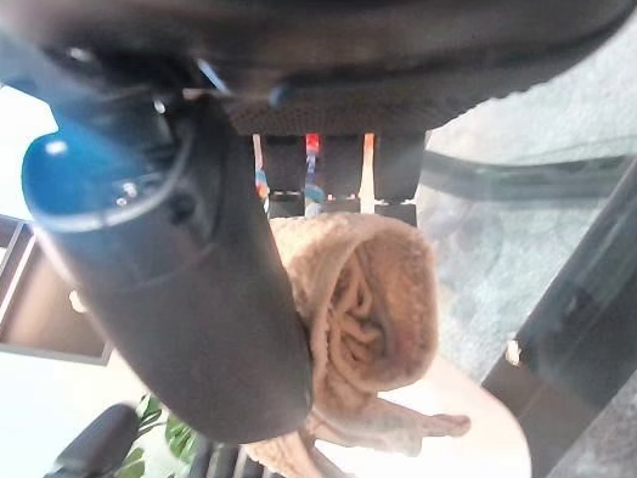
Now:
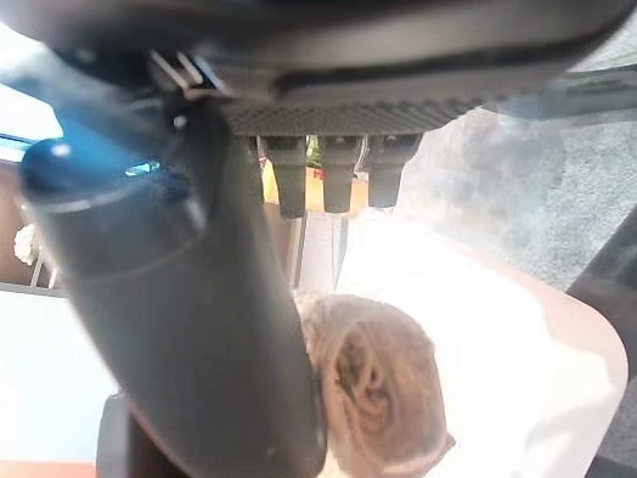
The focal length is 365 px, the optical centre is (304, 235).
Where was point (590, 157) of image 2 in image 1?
[525, 239]
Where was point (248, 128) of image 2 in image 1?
on the gripper
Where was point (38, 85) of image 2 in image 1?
on the gripper
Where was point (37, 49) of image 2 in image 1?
on the gripper
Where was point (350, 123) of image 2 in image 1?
on the gripper
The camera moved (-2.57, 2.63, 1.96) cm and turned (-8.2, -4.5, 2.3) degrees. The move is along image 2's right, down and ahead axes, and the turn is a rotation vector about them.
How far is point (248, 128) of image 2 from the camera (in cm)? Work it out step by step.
Match in image 1: it moves with the camera, so can't triangulate
Depth ≈ 7.2 cm
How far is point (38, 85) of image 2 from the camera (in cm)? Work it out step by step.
Match in image 1: it moves with the camera, so can't triangulate
Depth ≈ 5.1 cm
